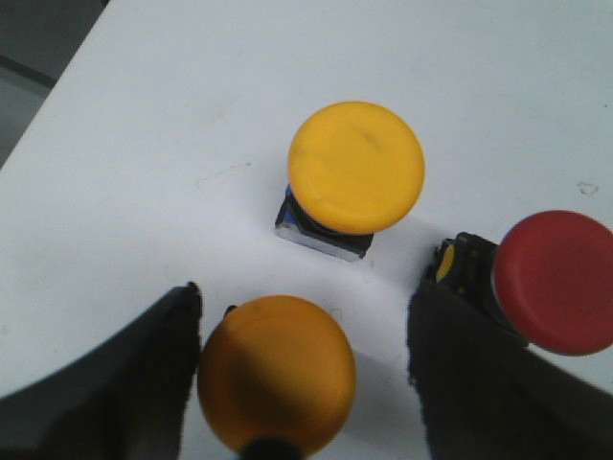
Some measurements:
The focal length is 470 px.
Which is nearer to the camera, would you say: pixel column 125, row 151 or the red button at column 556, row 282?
The red button at column 556, row 282.

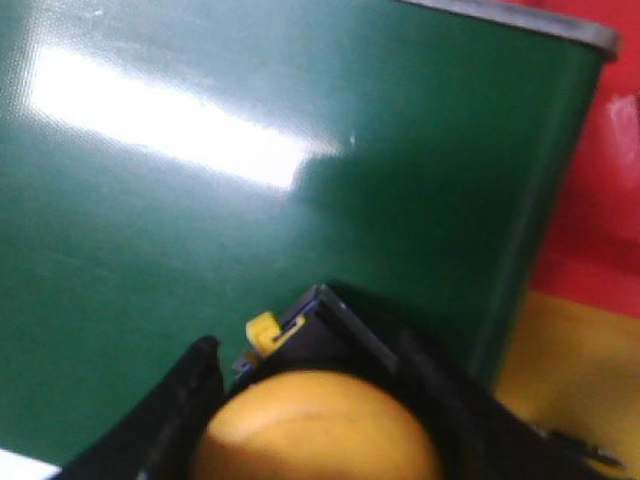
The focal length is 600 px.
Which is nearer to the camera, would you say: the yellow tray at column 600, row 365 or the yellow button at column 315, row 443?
The yellow button.

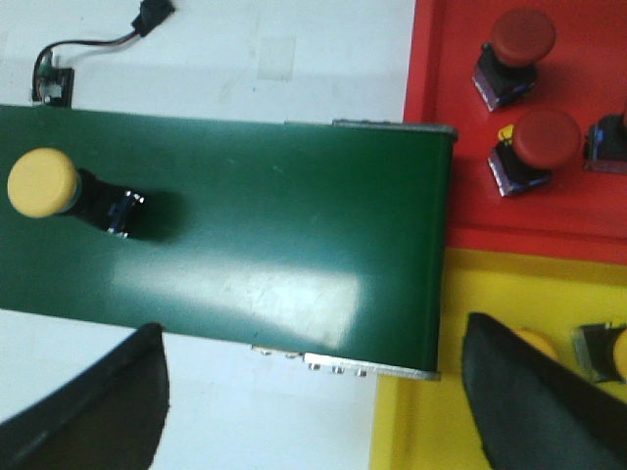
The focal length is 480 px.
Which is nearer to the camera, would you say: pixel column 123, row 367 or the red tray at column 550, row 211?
Pixel column 123, row 367.

